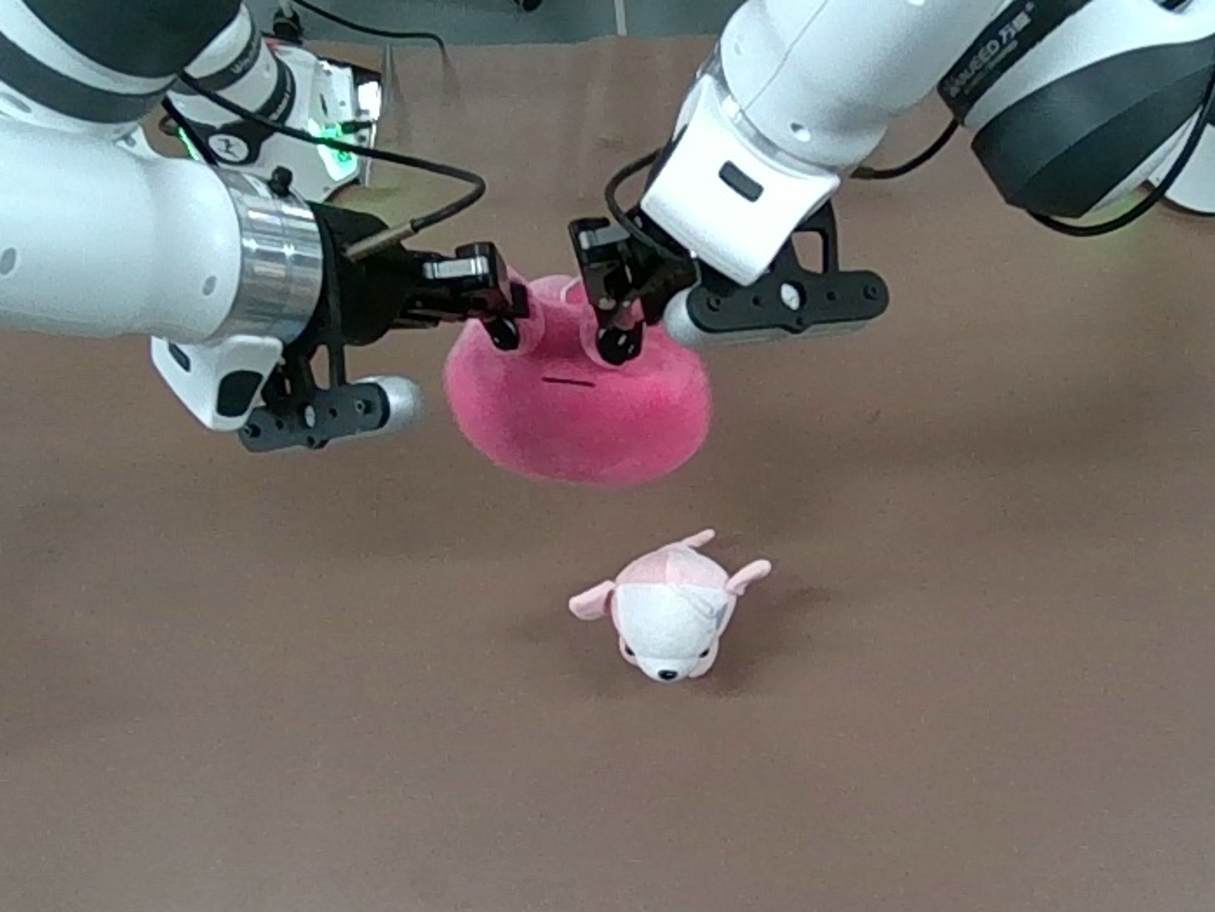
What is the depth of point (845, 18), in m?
0.444
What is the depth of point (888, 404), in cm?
120.3
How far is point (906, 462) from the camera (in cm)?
117.4
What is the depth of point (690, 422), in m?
0.817
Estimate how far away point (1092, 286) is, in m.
1.248
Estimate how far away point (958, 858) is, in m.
1.034
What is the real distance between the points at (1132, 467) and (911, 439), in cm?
22.7
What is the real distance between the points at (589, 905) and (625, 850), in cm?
5.8
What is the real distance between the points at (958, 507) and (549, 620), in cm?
42.4
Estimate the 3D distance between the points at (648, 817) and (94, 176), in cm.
72.8
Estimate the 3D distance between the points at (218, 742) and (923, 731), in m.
0.667
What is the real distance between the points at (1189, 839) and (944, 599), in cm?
30.9
